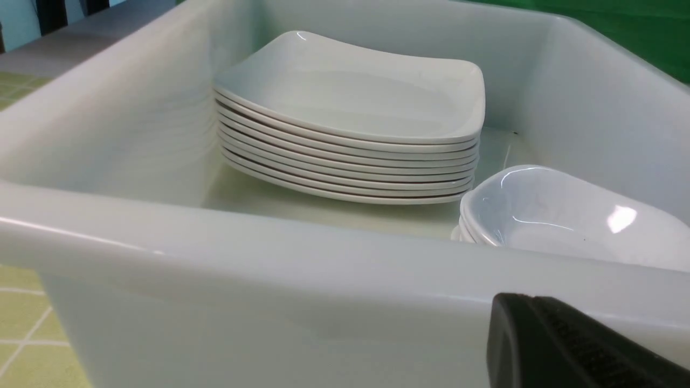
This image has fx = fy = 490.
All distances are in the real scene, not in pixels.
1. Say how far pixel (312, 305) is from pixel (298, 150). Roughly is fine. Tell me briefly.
Best guess: 25 cm.
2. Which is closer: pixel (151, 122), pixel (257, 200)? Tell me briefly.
Pretty sure it's pixel (151, 122).
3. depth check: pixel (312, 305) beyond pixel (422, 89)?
No.
